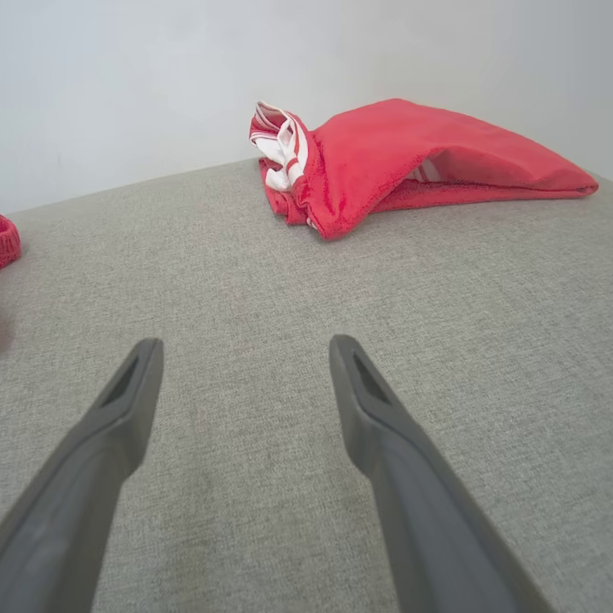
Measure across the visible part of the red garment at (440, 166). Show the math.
Real span ≈ 20.1 cm
Opposite edges: (261, 172), (570, 162)
Span in the image = sqrt((570 - 261)^2 + (172 - 162)^2) = 309 px
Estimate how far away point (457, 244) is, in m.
0.23
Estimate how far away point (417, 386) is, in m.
0.17
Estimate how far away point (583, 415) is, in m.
0.15
